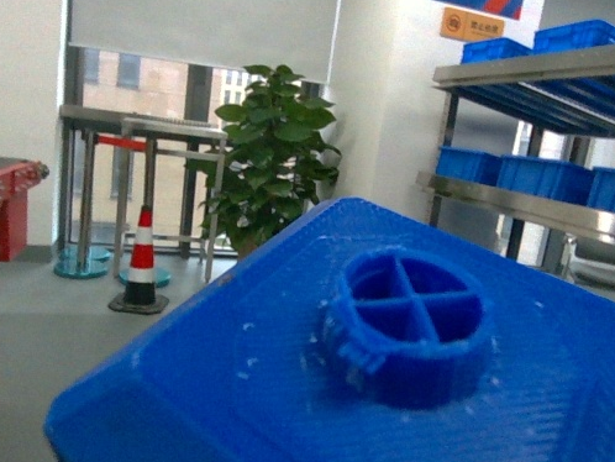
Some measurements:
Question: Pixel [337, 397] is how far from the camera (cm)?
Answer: Roughly 7.0 centimetres.

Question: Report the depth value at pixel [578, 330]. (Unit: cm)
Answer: Roughly 8.8 centimetres.

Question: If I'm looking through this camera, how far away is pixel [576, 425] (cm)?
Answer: Roughly 7.1 centimetres.

